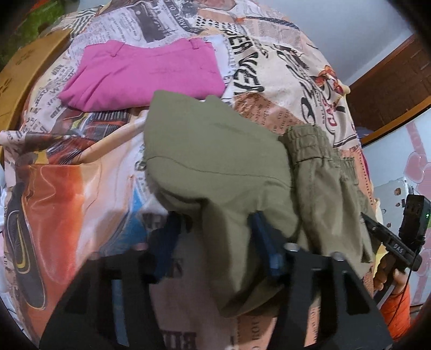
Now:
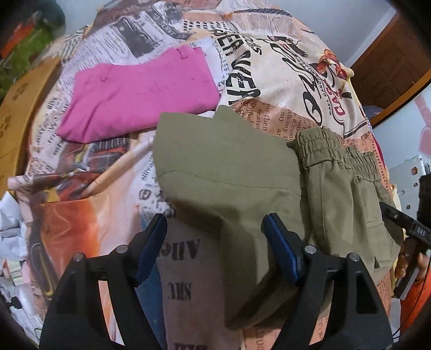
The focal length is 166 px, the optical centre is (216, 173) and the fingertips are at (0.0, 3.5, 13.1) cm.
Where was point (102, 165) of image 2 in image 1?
[98, 135]
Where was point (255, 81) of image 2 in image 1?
[260, 79]
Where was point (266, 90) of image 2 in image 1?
[269, 88]
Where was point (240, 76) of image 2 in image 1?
[246, 73]
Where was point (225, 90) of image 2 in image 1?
[231, 82]
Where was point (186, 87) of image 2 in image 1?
[193, 75]
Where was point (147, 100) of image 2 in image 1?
[154, 80]
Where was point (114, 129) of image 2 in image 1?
[117, 102]
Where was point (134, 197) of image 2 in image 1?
[129, 168]
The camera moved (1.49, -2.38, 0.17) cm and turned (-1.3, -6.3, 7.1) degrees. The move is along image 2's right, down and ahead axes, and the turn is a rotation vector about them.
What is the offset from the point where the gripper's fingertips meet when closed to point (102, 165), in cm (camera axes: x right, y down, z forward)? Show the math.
In image 1: (98, 135)
Lens distortion: too large to triangulate
Depth by eye ≈ 17.9 cm
Right of the camera ≈ -14.8 cm
Down from the camera ≈ -1.0 cm
From the fingertips = (right, down, depth) − fingertips = (-14.8, -1.0, 17.9) − (0.0, 3.5, 13.1) = (-14.8, -4.5, 4.8) cm
Between the fingers? no
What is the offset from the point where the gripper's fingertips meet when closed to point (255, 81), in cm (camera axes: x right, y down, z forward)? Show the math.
In image 1: (260, 79)
Lens distortion: too large to triangulate
Depth by eye ≈ 19.2 cm
Right of the camera ≈ 5.3 cm
Down from the camera ≈ -12.3 cm
From the fingertips = (right, down, depth) − fingertips = (5.3, -12.3, 19.2) − (0.0, 3.5, 13.1) = (5.3, -15.8, 6.1) cm
Between the fingers? no
